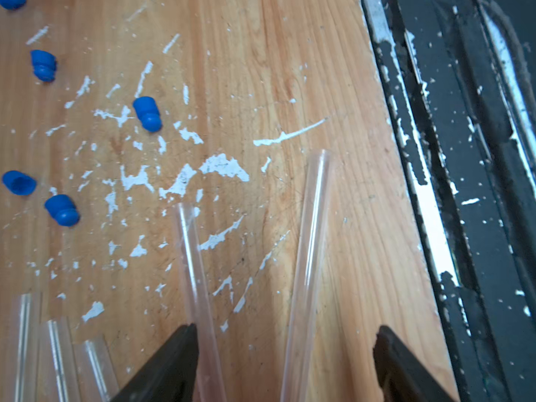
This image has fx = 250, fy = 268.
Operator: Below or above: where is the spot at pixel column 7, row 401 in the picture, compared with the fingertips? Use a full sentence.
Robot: The spot at pixel column 7, row 401 appears below the fingertips in the picture.
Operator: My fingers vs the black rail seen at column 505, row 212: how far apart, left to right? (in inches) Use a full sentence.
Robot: Lining my fingers up with the black rail seen at column 505, row 212 takes a sideways move of 4.6 inches right.
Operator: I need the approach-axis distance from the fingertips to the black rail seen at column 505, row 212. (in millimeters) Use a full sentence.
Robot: Projected onto the approach axis, the distance from the fingertips to the black rail seen at column 505, row 212 comes to 53 millimeters.
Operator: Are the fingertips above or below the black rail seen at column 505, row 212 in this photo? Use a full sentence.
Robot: The fingertips appear below the black rail seen at column 505, row 212 in the photo.
